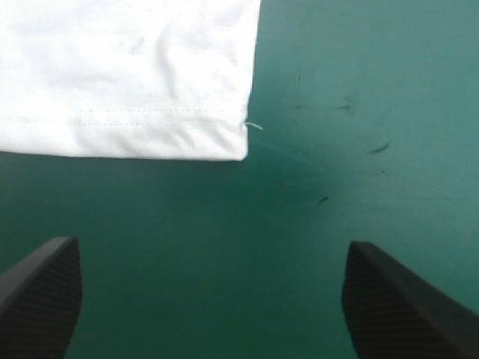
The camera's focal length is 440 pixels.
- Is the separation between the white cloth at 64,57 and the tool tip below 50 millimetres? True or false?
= false
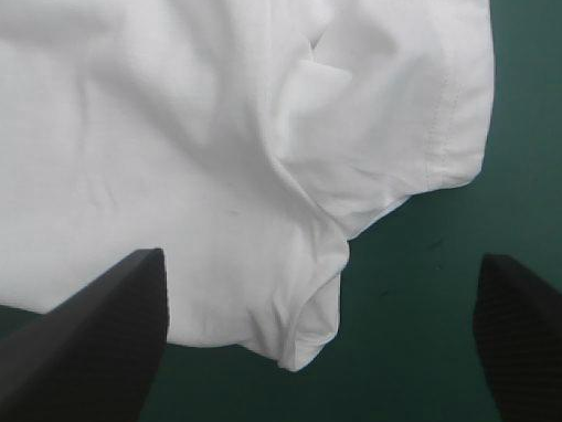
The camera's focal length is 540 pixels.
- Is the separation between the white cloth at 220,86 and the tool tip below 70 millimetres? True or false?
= false
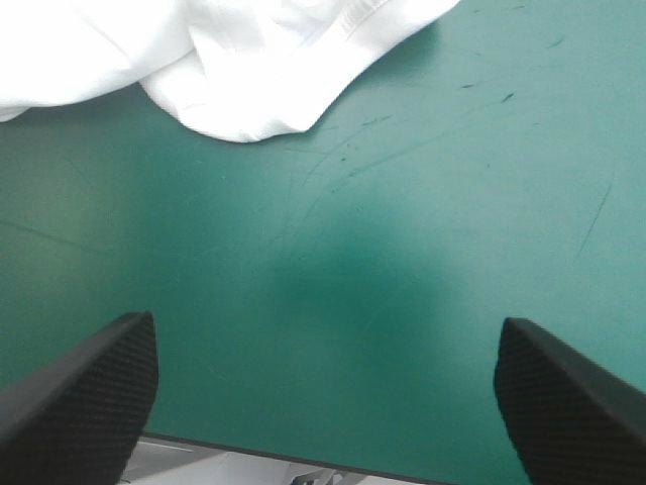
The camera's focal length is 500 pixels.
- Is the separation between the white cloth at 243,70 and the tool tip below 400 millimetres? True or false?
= true
